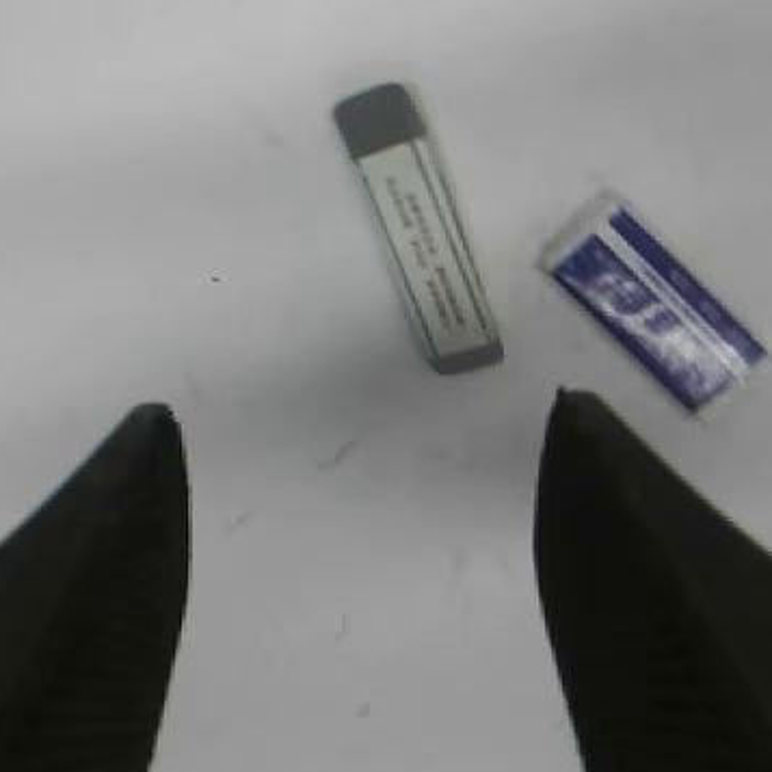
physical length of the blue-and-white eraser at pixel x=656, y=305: 5 cm
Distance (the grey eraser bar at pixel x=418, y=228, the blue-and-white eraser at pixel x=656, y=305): 5 cm
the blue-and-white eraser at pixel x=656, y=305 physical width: 2 cm
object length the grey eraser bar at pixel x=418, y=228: 6 cm
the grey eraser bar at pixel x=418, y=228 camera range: 22 cm
